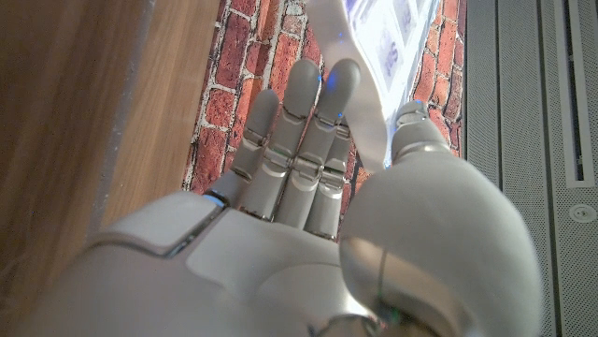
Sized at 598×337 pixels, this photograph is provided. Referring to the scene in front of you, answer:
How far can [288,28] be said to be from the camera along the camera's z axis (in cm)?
56.8

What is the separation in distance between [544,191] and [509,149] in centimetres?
25.2

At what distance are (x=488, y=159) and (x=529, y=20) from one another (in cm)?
72.5

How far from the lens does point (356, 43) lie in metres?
0.093

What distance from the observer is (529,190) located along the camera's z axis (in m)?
1.066

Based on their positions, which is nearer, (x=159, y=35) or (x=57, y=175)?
(x=57, y=175)

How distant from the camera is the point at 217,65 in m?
0.513

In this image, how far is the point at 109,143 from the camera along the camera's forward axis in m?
0.205

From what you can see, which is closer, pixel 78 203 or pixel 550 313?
pixel 78 203

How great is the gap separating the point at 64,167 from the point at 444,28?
1.013m

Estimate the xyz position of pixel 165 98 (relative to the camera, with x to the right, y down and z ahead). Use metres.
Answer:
(-0.206, -0.107, 0.313)

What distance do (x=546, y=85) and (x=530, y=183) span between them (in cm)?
46.7

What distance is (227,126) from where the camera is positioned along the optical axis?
0.509 meters

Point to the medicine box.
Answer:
(374, 65)

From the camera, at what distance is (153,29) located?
9.85 inches

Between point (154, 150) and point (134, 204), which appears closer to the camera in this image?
point (134, 204)

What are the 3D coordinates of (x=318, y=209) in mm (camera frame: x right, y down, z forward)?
(8, 17, 114)

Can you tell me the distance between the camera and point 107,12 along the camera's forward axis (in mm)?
177
